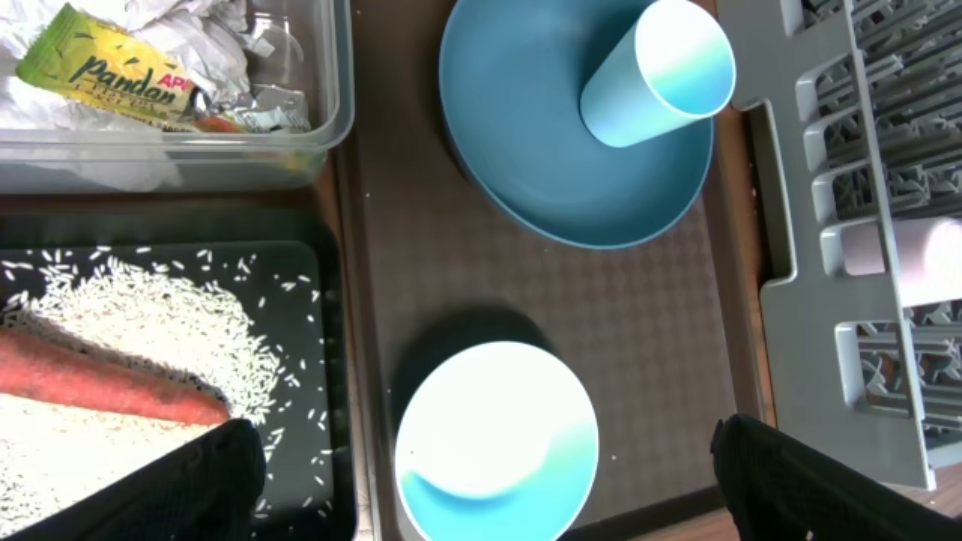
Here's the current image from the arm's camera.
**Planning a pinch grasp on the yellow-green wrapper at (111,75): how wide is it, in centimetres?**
~4.0 cm

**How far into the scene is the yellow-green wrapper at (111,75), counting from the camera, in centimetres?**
~24.7 cm

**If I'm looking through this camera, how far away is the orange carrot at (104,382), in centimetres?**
~23.2 cm

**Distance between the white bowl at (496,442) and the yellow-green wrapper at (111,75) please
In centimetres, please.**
~29.5 cm

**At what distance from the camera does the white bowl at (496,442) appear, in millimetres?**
~311 mm

